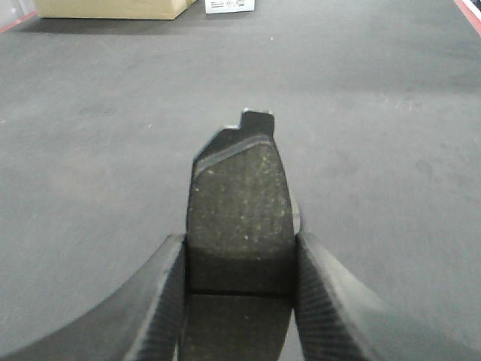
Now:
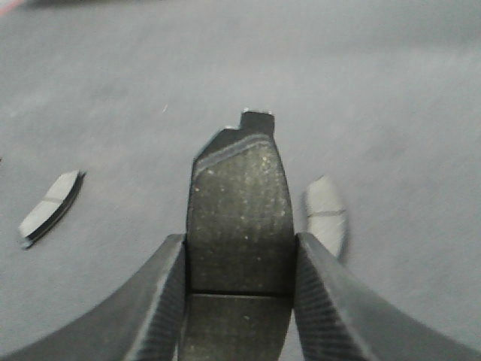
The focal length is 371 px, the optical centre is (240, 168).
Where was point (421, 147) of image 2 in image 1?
[369, 169]
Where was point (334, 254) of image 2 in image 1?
hidden
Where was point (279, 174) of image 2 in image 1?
moved
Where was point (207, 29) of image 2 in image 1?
[192, 63]
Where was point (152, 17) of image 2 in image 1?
[142, 49]
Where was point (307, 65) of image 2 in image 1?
[278, 98]
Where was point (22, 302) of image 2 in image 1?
[1, 284]
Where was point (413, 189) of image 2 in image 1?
[361, 201]
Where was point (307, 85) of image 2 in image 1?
[278, 114]
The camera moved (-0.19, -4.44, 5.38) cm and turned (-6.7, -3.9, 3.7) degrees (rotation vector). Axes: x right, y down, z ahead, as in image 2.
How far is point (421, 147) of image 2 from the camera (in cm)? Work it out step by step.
In image 1: (369, 169)
Lens distortion: small
Corrected for the turn = (369, 169) rotated by (6.7, 3.9, -3.7) degrees = (398, 115)
Shift in y = 115 − 147 = -32 px
Pixels from centre = 115 − 168 = -53 px
Depth = (focal length × move down − pixels from centre × move ahead) ÷ shift = (371 × (-4.44) − (-53) × 5.38) ÷ (-32) = (-1647.24 − (-285.14)) ÷ (-32) = -1362.1 ÷ (-32) = 42.6 cm
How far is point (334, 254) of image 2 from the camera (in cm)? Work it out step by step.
In image 1: hidden, so can't triangulate
Estimated depth ≈ 33.7 cm
